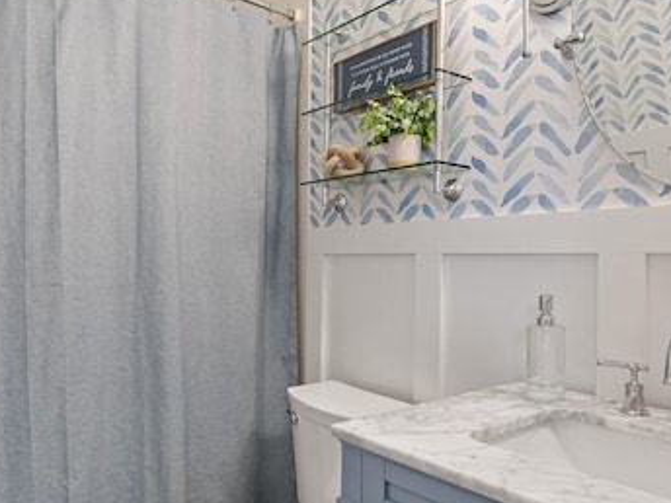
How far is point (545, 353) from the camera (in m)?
1.102
